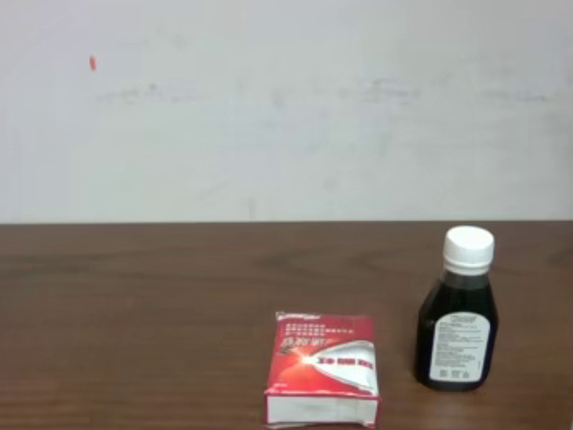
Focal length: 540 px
which is wider irl, the white cap @ (467,239) or the small dark bottle? Return JSON.
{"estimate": "small dark bottle"}
If someone slid the white cap @ (467,239) over to the red box @ (324,362), would it travel up or down in the frame? Return JSON.
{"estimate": "down"}
The small dark bottle stays where it is. Does the red box @ (324,362) need to be moved left or right to reach it? Return JSON.
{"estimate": "right"}
Taking the white cap @ (467,239) as the reference point, is the red box @ (324,362) to the right or to the left in the picture? Return JSON.
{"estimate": "left"}
Is the red box @ (324,362) too wide to fit in a gripper that opens to 100 mm? Return JSON.
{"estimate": false}
If the robot picked up the small dark bottle and carried it over to the white cap @ (467,239), would it move up or down in the image? Return JSON.
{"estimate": "up"}
